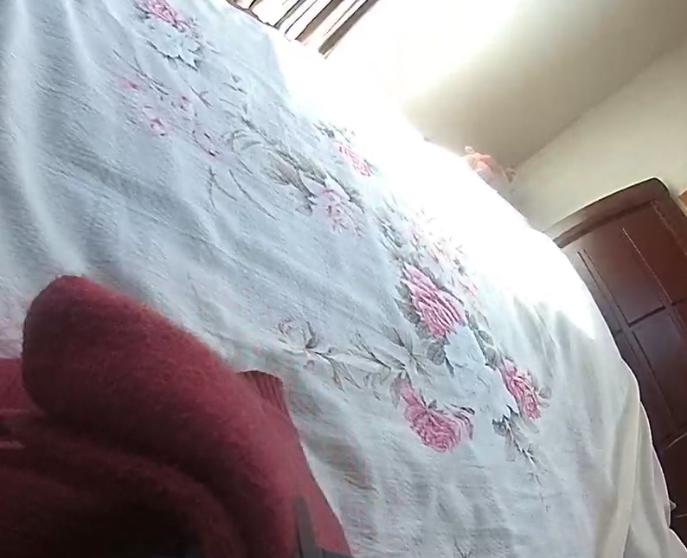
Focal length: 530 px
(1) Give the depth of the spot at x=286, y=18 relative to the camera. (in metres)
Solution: 1.449
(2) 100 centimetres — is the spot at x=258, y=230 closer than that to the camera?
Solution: yes
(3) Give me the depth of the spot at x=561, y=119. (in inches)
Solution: 80.4
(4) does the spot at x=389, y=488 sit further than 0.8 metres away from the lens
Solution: no
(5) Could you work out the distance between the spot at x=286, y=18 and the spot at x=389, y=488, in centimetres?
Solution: 141.3
